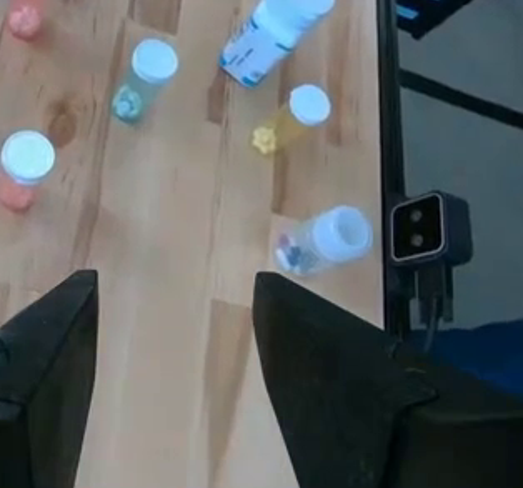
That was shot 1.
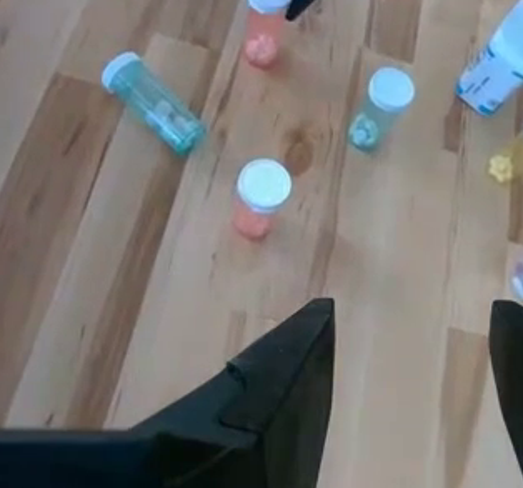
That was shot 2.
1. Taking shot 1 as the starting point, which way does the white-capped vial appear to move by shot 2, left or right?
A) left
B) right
B
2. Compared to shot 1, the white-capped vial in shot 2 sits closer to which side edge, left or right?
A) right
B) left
A
